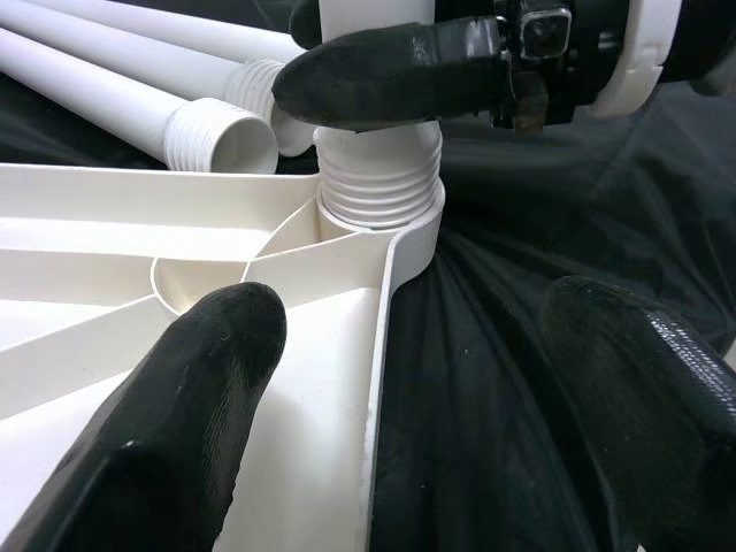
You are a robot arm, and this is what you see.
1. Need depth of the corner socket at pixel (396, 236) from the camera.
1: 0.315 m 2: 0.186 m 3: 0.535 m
2: 0.186 m
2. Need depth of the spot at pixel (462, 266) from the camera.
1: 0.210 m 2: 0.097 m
1: 0.210 m
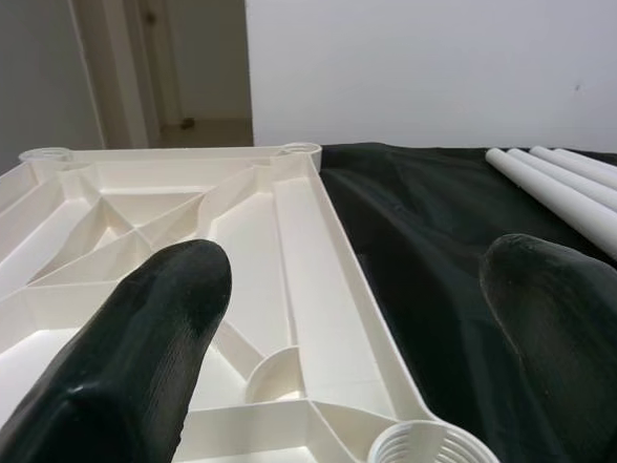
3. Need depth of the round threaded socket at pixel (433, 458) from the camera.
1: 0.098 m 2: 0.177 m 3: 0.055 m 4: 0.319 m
2: 0.177 m
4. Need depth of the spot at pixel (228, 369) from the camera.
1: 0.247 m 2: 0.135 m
1: 0.247 m
